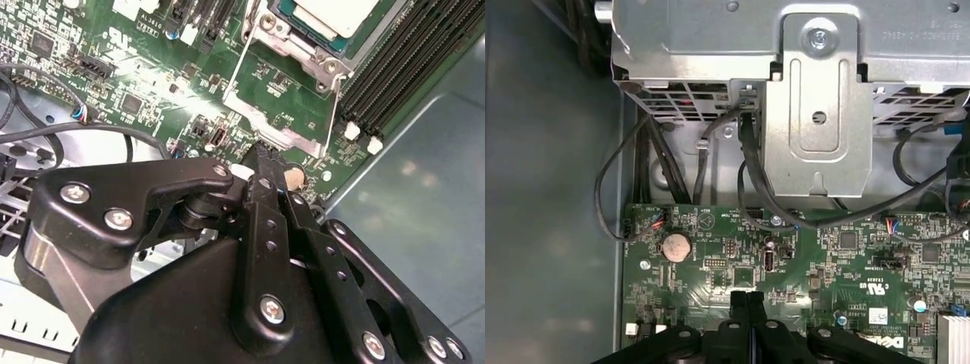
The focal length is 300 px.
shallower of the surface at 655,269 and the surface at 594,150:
The surface at 594,150.
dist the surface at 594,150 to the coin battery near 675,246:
8 centimetres.
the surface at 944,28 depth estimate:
14 centimetres.
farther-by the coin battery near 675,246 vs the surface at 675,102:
3 centimetres.
